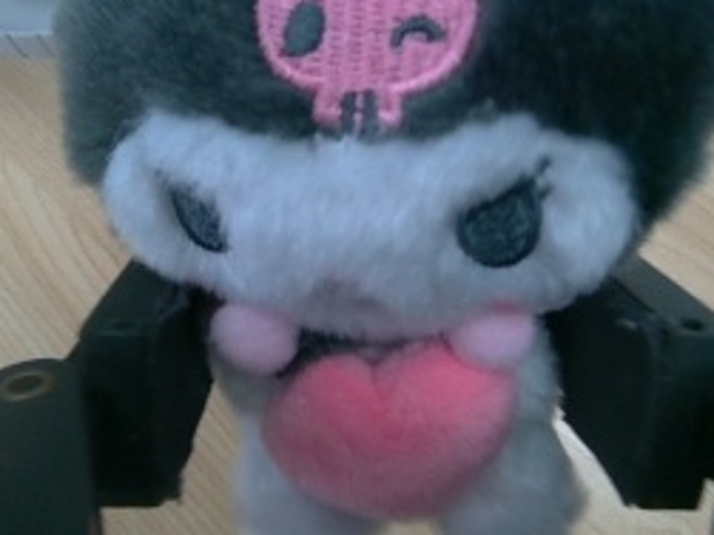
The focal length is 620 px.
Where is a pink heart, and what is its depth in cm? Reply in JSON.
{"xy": [416, 451], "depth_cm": 7.0}
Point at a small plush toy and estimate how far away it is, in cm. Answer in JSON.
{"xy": [357, 200], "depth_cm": 6.6}
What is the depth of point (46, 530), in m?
0.050
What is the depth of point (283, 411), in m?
0.074
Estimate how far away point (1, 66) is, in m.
0.216
